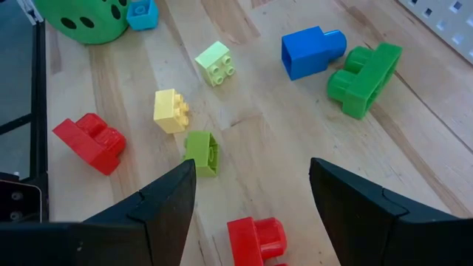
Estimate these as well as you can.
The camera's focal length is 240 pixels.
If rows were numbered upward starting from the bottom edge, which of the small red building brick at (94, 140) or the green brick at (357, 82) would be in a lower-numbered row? the small red building brick
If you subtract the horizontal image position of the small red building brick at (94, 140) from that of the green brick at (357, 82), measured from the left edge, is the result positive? yes
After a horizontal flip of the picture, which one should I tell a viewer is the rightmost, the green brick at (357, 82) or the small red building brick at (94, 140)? the small red building brick
